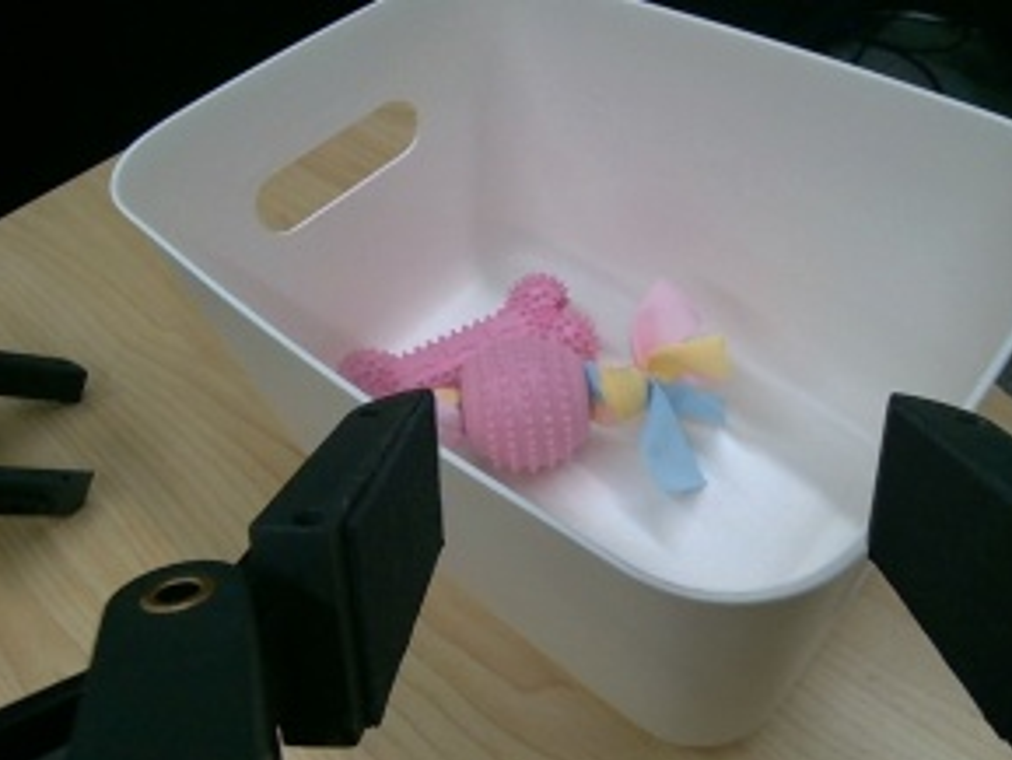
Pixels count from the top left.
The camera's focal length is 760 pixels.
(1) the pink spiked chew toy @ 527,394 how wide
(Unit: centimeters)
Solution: about 5.1 centimetres
